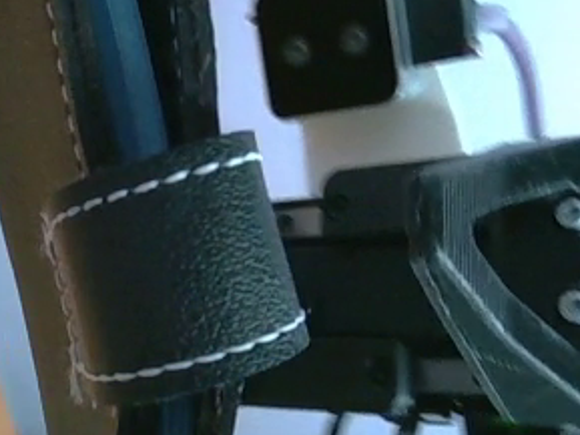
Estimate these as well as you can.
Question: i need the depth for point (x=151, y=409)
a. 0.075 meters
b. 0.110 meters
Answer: a

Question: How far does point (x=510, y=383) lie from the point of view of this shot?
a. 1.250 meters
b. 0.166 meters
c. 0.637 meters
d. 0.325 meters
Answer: b

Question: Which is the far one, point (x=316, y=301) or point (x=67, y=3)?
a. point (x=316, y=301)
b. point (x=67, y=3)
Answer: a

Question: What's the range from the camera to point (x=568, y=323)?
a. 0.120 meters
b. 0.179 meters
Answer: b

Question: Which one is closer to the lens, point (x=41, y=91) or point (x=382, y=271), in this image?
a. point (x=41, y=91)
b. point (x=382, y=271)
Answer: a

